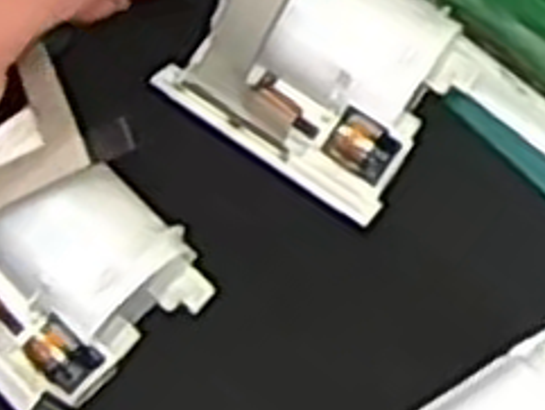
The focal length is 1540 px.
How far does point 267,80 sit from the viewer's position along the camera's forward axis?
1.571ft

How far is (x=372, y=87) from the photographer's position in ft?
1.521

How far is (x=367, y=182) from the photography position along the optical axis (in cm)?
47.4

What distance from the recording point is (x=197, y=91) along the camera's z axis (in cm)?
47.9

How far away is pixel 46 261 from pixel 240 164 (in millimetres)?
77

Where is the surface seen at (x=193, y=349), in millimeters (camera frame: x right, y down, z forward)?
(-24, 44, 471)

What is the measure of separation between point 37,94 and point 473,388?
15.4 centimetres

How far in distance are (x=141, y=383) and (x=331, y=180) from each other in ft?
0.280

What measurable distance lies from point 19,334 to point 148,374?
0.042m

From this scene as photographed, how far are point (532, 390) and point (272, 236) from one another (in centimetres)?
9.8

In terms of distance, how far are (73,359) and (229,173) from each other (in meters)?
0.080

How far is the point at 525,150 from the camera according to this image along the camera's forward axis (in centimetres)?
49.5

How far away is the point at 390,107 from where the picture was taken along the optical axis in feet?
1.535

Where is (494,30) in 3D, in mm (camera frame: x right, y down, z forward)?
(71, -56, 500)

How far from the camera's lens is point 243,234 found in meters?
0.478

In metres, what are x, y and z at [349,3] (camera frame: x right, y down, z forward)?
(0.023, -0.061, 0.464)

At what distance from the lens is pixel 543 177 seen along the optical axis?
19.50 inches

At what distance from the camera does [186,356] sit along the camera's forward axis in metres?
0.470
